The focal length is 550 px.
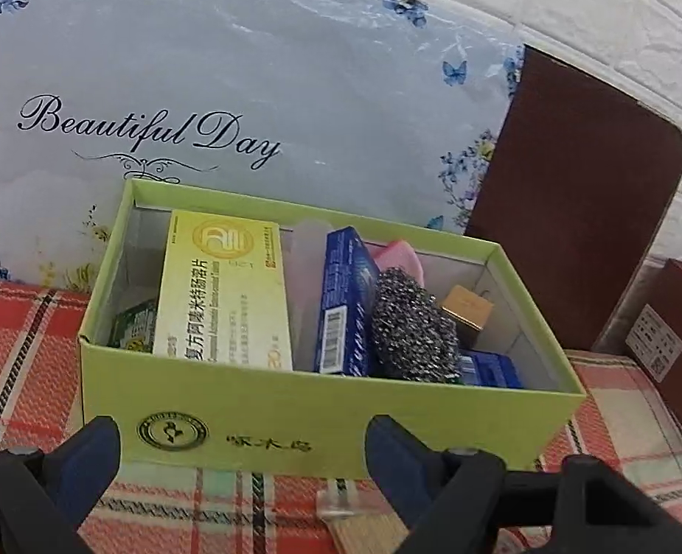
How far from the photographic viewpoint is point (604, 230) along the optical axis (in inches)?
17.65

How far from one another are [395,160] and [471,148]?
5.9 cm

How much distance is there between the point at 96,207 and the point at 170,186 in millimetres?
56

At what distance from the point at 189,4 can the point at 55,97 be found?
10.4cm

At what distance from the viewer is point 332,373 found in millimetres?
260

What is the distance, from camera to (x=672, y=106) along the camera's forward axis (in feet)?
1.39

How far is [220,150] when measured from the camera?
345 millimetres

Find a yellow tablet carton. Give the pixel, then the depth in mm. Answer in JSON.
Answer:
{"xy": [225, 302], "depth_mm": 274}

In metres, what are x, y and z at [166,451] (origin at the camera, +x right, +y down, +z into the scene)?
(-0.090, 0.093, 0.269)

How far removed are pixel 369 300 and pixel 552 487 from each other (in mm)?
227

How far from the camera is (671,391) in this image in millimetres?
473

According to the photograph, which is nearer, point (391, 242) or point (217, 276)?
point (217, 276)

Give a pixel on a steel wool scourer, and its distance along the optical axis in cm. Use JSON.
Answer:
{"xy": [413, 328], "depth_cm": 29.2}

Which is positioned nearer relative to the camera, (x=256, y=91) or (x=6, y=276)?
(x=256, y=91)

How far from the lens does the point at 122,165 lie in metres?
0.34

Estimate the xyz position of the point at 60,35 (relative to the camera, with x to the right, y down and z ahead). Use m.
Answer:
(-0.165, -0.151, 0.279)

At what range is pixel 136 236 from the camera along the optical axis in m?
0.35

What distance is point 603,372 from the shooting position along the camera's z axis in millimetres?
485

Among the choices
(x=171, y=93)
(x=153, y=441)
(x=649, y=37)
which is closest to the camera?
(x=153, y=441)

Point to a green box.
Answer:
[403,412]

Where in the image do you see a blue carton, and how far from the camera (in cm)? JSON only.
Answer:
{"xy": [346, 302], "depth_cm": 29.2}
